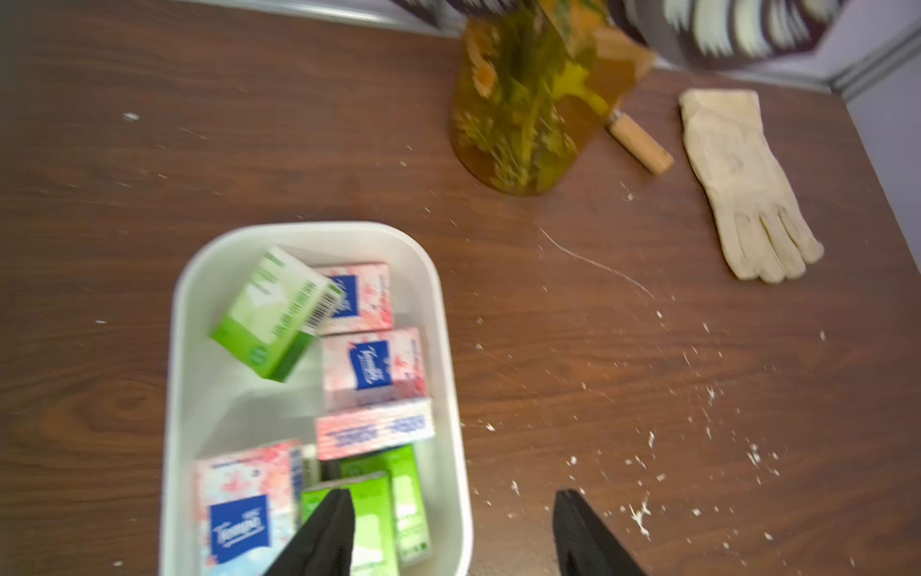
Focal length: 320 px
In the picture, do the jaws of the gripper sit to the left or to the right of the white oblong plastic storage box @ (206, 426)? Return JSON.
Answer:
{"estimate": "right"}
For reaching the green-and-white pocket tissue packet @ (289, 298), does the white oblong plastic storage box @ (206, 426) go up or down in the picture? Return JSON.
Answer:
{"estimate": "up"}
Are the fingertips left or right of the green-and-white pocket tissue packet from this viewpoint? Return JSON.
Answer:
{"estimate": "right"}
